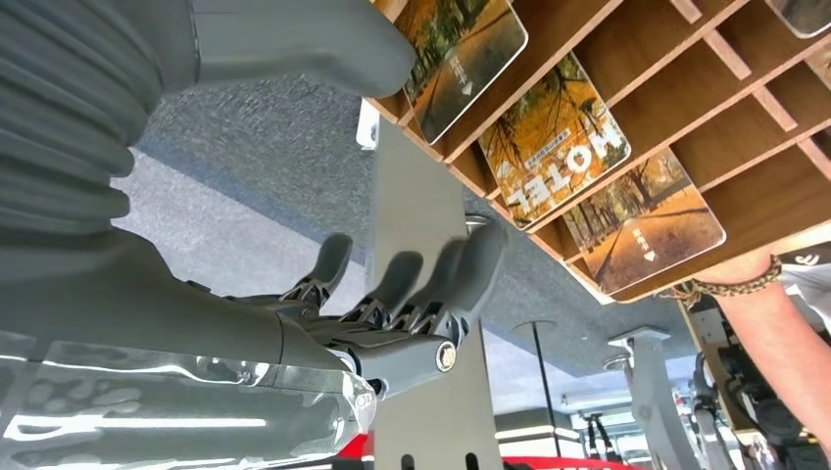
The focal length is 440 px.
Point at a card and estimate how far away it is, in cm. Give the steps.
Position in the image: (645, 225)
Edge pixels: (582, 252), (699, 194)
Span in pixels = sqrt((699 - 582)^2 + (252 - 194)^2) = 131 px
True span: about 5.2 cm
Depth = focal length * true span / span in pixels = 440 * 5.2 / 131 = 17.5 cm
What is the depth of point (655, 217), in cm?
17.4
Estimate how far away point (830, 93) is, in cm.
13.4
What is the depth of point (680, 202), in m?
0.166
